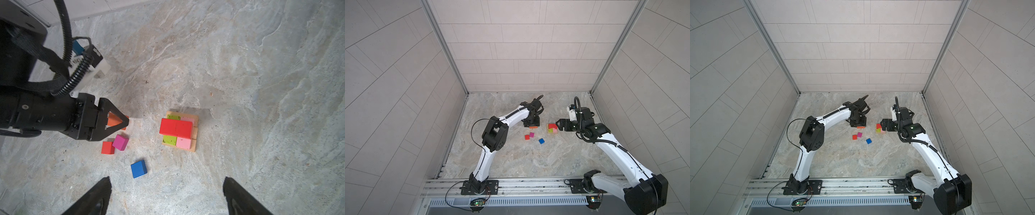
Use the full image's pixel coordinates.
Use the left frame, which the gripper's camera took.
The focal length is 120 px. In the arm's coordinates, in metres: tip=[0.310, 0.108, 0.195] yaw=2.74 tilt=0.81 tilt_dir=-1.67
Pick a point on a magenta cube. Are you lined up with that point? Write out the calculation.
Magenta cube: at (120, 142)
Going straight down, the gripper lands at: (190, 165)
Offset right in the picture ≈ -0.170 m
Offset up in the picture ≈ 0.054 m
Picture right, in the arm's axes = (cos(yaw), sin(yaw)) = (cos(2.74), sin(2.74)) = (-0.920, 0.391)
Picture up, in the arm's axes = (-sin(yaw), cos(yaw)) = (-0.391, -0.920)
Move = offset right × picture right + offset up × picture up = -0.170 × (-0.920, 0.391) + 0.054 × (-0.391, -0.920) = (0.135, -0.116) m
New position = tip + move = (0.310, 0.108) + (0.135, -0.116) = (0.445, -0.008) m
Distance to move = √(0.135² + (-0.116)²) = 0.178 m
Lined up (within 0.02 m)? 0.178 ≥ 0.02, so no
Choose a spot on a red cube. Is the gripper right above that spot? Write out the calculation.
Red cube: at (108, 147)
Going straight down, the gripper lands at: (190, 165)
Offset right in the picture ≈ -0.208 m
Offset up in the picture ≈ 0.043 m
Picture right, in the arm's axes = (cos(yaw), sin(yaw)) = (cos(2.74), sin(2.74)) = (-0.920, 0.391)
Picture up, in the arm's axes = (-sin(yaw), cos(yaw)) = (-0.391, -0.920)
Move = offset right × picture right + offset up × picture up = -0.208 × (-0.920, 0.391) + 0.043 × (-0.391, -0.920) = (0.175, -0.121) m
New position = tip + move = (0.310, 0.108) + (0.175, -0.121) = (0.485, -0.013) m
Distance to move = √(0.175² + (-0.121)²) = 0.213 m
Lined up (within 0.02 m)? 0.213 ≥ 0.02, so no
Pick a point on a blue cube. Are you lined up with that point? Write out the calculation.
Blue cube: at (138, 168)
Going straight down, the gripper lands at: (190, 165)
Offset right in the picture ≈ -0.117 m
Offset up in the picture ≈ -0.005 m
Picture right, in the arm's axes = (cos(yaw), sin(yaw)) = (cos(2.74), sin(2.74)) = (-0.920, 0.391)
Picture up, in the arm's axes = (-sin(yaw), cos(yaw)) = (-0.391, -0.920)
Move = offset right × picture right + offset up × picture up = -0.117 × (-0.920, 0.391) + (-0.005) × (-0.391, -0.920) = (0.110, -0.041) m
New position = tip + move = (0.310, 0.108) + (0.110, -0.041) = (0.420, 0.067) m
Distance to move = √(0.110² + (-0.041)²) = 0.117 m
Lined up (within 0.02 m)? 0.117 ≥ 0.02, so no
